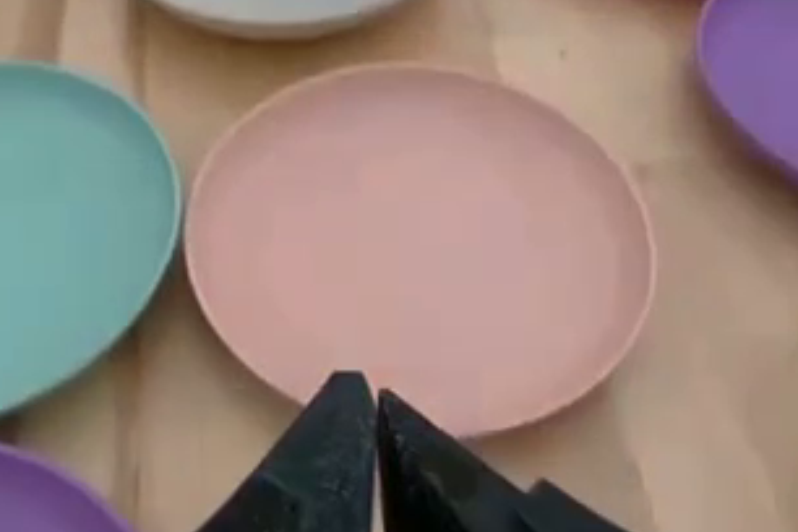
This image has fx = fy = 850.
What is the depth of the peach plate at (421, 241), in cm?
34.8
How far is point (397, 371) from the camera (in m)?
0.339
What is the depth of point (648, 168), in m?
0.399
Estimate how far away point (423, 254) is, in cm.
37.4
